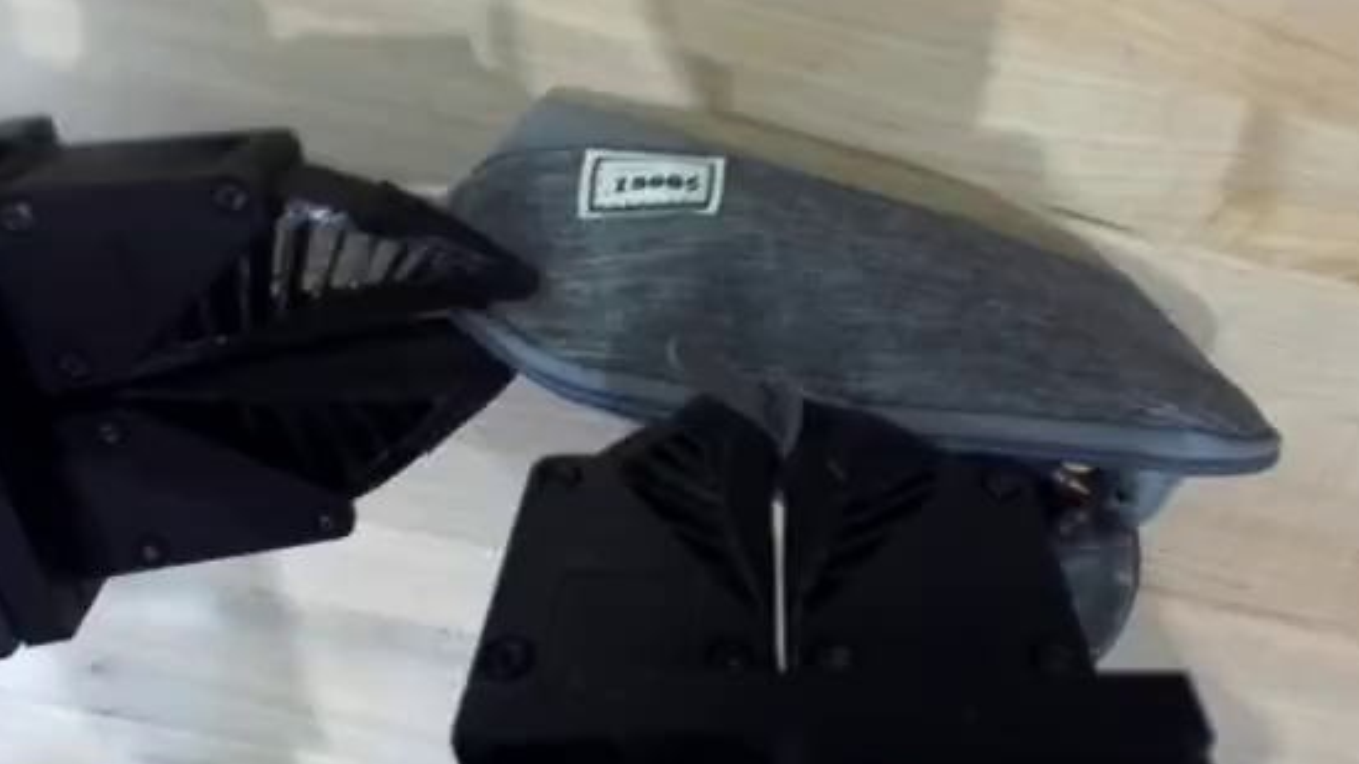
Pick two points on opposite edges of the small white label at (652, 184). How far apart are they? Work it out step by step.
Physical size ≈ 3.7 cm
Opposite edges: (581, 184), (722, 184)
Size in pixels = 722 - 581 = 141 px
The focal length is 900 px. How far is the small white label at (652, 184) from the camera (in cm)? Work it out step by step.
Depth = focal length * physical size / size in pixels = 900 * 3.7 / 141 = 23.6 cm
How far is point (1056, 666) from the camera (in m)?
0.106
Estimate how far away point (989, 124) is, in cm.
26.6
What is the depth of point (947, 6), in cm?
25.2
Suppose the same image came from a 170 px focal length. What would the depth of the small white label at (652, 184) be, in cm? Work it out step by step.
Depth = focal length * physical size / size in pixels = 170 * 3.7 / 141 = 4.5 cm
